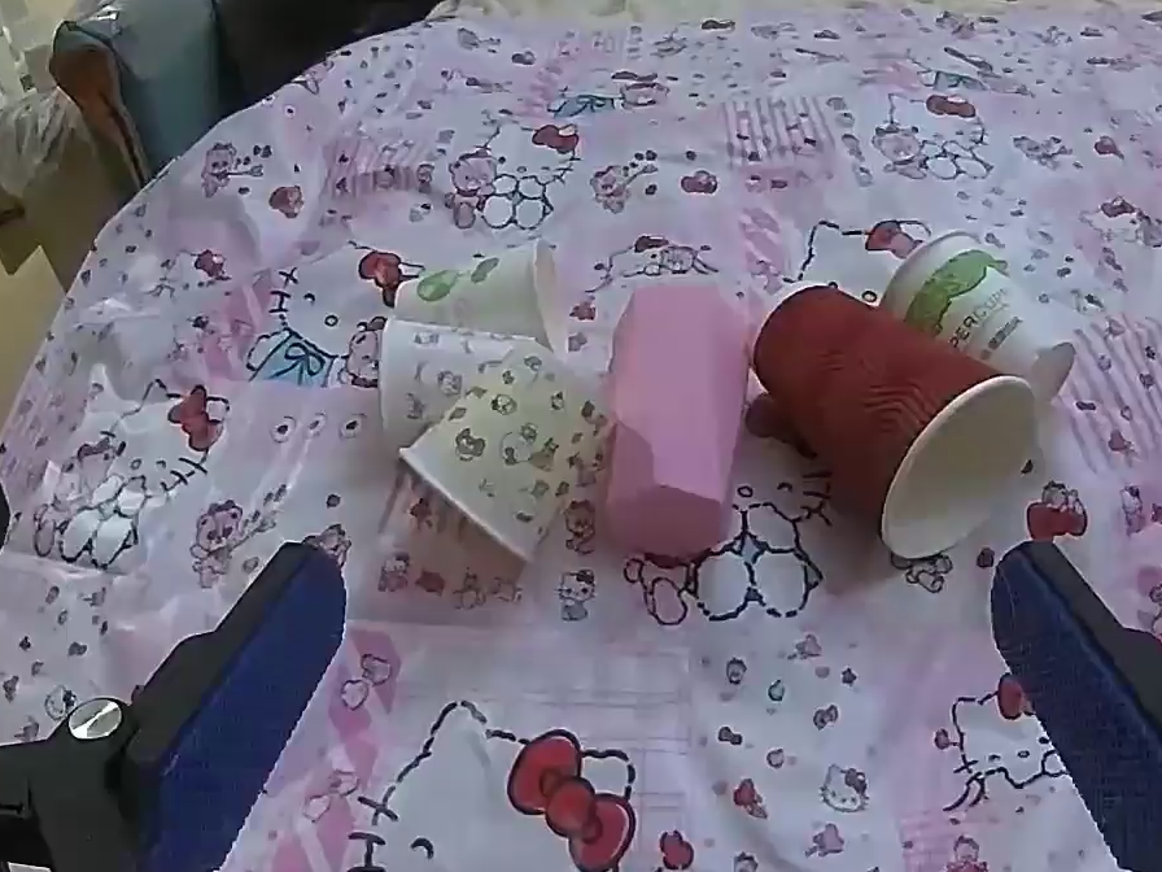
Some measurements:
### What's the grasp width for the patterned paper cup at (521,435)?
about 6.6 cm

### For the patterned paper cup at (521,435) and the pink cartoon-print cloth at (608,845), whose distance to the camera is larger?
the patterned paper cup

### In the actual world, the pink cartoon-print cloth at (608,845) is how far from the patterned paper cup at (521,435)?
about 15.4 cm

